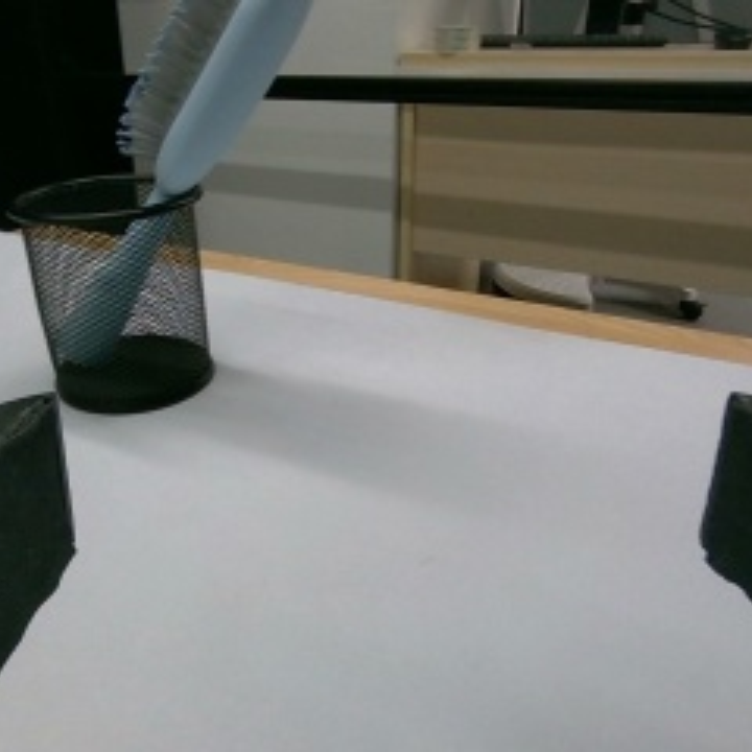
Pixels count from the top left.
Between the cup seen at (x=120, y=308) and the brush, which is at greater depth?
the cup
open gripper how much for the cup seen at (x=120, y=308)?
about 7.5 centimeters
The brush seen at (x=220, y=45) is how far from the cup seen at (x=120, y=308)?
about 12.0 centimeters
